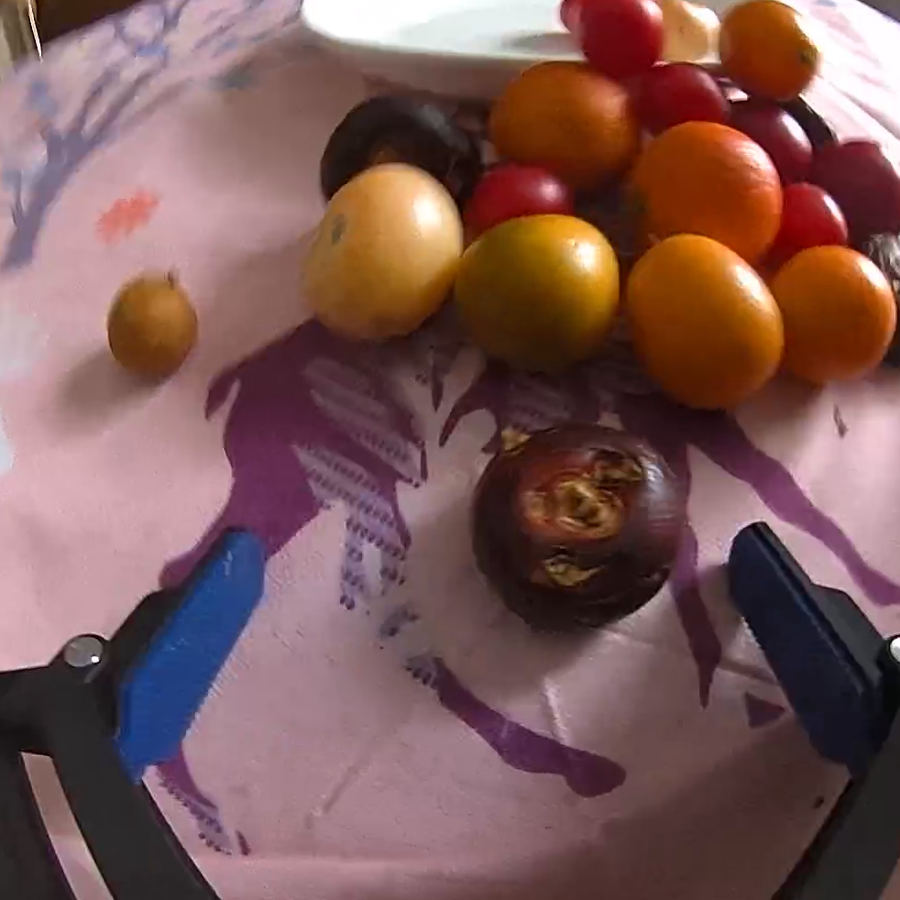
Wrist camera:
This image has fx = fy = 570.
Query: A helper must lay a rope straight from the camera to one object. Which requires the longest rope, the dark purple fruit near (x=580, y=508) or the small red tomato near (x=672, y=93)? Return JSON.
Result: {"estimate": "the small red tomato"}
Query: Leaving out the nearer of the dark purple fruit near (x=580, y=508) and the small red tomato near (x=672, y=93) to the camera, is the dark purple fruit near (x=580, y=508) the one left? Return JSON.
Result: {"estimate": "no"}
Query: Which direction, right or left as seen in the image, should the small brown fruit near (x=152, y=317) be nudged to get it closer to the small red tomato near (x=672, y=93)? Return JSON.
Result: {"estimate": "right"}
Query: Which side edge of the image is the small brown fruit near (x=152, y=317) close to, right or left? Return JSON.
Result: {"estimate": "left"}
